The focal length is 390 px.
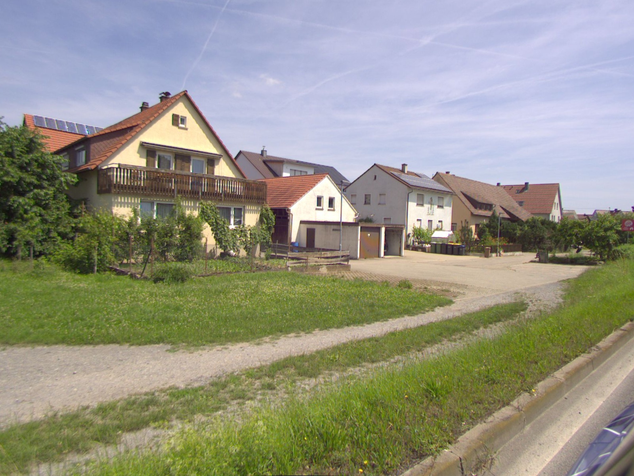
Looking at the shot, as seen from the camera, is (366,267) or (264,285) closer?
(264,285)

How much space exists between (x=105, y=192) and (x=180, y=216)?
147 inches

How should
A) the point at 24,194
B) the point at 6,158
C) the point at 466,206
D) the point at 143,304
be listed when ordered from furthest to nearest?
the point at 466,206 > the point at 24,194 > the point at 6,158 > the point at 143,304

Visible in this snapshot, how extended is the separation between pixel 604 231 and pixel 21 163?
36.0 m

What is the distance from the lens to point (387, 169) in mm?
44793

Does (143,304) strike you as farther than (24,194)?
No

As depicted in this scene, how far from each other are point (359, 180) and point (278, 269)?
33.1 meters

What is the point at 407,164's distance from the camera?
48.6 m

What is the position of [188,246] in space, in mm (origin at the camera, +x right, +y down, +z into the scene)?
(-6252, 405, 18881)

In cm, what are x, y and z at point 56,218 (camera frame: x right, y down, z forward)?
(-1256, -92, 1838)

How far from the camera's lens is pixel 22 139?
66.2 feet

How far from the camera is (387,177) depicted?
44.7 m

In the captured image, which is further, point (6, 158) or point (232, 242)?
point (232, 242)

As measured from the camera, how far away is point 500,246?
39.0 m

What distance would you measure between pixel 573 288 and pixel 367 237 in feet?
51.0

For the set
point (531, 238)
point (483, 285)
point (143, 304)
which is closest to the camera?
point (143, 304)

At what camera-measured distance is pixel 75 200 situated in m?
19.5

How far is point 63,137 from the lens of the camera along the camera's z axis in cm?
3298

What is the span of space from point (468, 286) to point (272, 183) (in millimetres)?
25473

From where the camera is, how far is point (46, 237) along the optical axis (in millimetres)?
17583

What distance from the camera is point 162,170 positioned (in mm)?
19144

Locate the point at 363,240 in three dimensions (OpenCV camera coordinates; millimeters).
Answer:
(3292, 147, 28280)

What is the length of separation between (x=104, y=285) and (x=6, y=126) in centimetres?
1268
